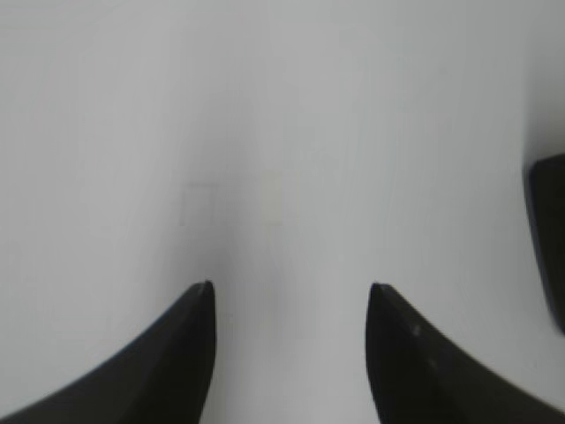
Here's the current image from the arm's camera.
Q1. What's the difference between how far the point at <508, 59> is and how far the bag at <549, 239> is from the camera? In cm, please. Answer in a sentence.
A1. The distance from the camera to the point at <508, 59> exceeds that to the bag at <549, 239> by 5.6 centimetres.

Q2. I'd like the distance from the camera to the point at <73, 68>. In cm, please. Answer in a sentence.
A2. The distance from the camera to the point at <73, 68> comes out to 37.1 centimetres.

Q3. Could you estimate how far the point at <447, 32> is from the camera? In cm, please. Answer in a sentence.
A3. The distance between the lens and the point at <447, 32> is 38.9 centimetres.

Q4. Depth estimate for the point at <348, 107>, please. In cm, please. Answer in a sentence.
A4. The point at <348, 107> is at a depth of 37.3 centimetres.

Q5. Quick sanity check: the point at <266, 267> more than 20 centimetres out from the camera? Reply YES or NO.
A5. YES

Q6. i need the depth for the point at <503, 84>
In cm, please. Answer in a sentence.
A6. The distance between the lens and the point at <503, 84> is 38.1 centimetres.

